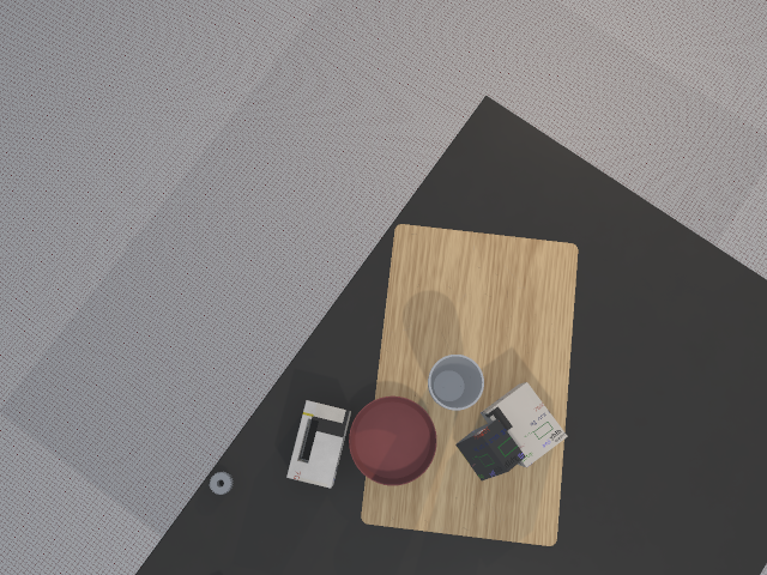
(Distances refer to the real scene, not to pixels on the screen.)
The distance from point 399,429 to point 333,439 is 0.11 metres.
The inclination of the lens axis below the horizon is 80 degrees.
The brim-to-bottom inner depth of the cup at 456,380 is 0.12 metres.
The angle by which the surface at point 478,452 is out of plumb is 21 degrees.
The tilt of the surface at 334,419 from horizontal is 0 degrees.
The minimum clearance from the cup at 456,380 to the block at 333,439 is 0.12 metres.
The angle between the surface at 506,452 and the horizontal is 21 degrees.
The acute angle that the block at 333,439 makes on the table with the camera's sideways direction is 76 degrees.
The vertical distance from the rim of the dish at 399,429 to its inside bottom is 0.03 metres.
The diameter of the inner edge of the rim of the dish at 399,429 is 0.13 metres.
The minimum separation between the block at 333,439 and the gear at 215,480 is 0.09 metres.
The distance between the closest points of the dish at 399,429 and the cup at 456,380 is 0.02 metres.
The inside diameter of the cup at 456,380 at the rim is 0.07 metres.
